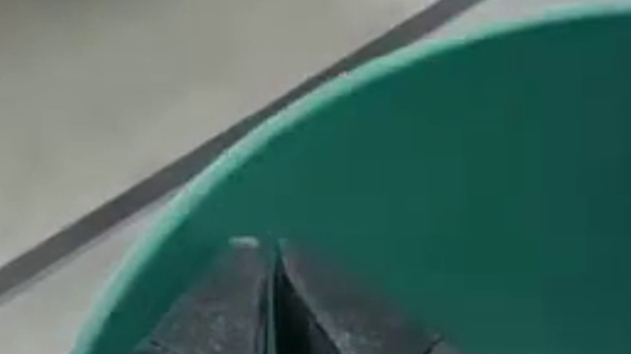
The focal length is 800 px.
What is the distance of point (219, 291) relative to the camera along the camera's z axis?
0.283 feet

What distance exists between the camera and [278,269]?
9.7 centimetres

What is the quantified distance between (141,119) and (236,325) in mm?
1805

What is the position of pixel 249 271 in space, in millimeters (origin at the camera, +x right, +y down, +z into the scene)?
(-8, 11, 93)

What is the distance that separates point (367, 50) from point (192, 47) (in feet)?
1.453

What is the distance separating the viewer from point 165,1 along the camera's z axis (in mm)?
2119

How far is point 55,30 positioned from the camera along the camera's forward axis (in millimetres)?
2143

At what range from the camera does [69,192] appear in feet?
5.641

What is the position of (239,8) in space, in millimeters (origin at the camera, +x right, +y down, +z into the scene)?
(-200, -431, 2018)

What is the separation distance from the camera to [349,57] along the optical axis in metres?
1.811

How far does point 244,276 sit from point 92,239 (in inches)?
62.79

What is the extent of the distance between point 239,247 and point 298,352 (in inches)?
0.75

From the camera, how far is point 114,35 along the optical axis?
207.0 centimetres

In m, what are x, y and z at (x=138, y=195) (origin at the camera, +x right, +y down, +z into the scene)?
(-0.381, 0.040, 1.670)

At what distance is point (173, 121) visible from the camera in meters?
1.800

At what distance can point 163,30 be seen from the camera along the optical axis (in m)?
2.029

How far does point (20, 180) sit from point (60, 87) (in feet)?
1.028
